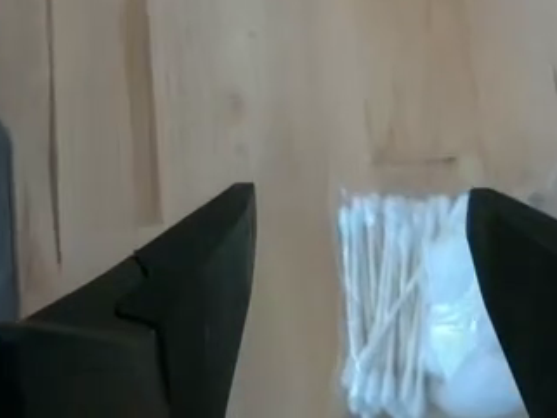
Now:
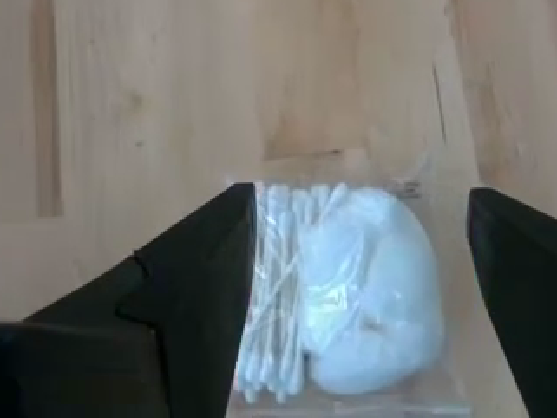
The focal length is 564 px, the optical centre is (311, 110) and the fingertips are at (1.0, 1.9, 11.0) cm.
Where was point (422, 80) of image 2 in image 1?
[542, 83]
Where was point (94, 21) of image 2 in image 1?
[190, 20]
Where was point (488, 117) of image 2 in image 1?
out of view
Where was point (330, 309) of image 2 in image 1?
[457, 331]
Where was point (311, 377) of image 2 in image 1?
[434, 401]
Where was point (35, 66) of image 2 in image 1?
[130, 67]
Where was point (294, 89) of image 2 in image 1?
[402, 91]
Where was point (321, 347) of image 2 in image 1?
[448, 371]
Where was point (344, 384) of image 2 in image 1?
[470, 409]
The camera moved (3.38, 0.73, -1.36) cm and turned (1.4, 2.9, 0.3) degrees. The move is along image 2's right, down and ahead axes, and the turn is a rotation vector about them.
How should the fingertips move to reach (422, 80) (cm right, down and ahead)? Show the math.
In image 1: (542, 83)
Lens distortion: small
Corrected for the turn = (542, 83) rotated by (-1.4, -2.9, -0.3) degrees = (509, 96)
Disparity in x = 509 - 422 = 87 px
Pixels from centre = 509 - 311 = 198 px
Depth = (focal length * move right - pixels from centre * move ahead) / disparity = (564 * 3.38 - 198 * (-1.36)) / 87 = (1906.32 - (-269.28)) / 87 = 2175.6 / 87 = 25.0 cm
Right of the camera = (x - centre x) * depth / focal length = (422 - 311) * 25.0 / 564 = 4.9 cm
Down from the camera = (y - centre y) * depth / focal length = (80 - 110) * 25.0 / 564 = -1.3 cm
Offset = (right, down, depth) - fingertips = (4.9, -1.3, 25.0) - (1.0, 1.9, 11.0) = (3.9, -3.2, 14.0) cm
Between the fingers? no
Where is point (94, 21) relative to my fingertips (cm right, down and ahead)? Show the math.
In image 1: (190, 20)
Lens distortion: small
Corrected for the turn = (190, 20) rotated by (-1.4, -2.9, -0.3) degrees = (160, 34)
Disparity in x = 160 - 94 = 66 px
Pixels from centre = 160 - 311 = -151 px
Depth = (focal length * move right - pixels from centre * move ahead) / disparity = (564 * 3.38 - (-151) * (-1.36)) / 66 = (1906.32 - 205.36) / 66 = 1700.96 / 66 = 25.8 cm
Right of the camera = (x - centre x) * depth / focal length = (94 - 311) * 25.8 / 564 = -9.9 cm
Down from the camera = (y - centre y) * depth / focal length = (21 - 110) * 25.8 / 564 = -4.1 cm
Offset = (right, down, depth) - fingertips = (-9.9, -4.1, 25.8) - (1.0, 1.9, 11.0) = (-10.9, -6.0, 14.8) cm
Between the fingers? no
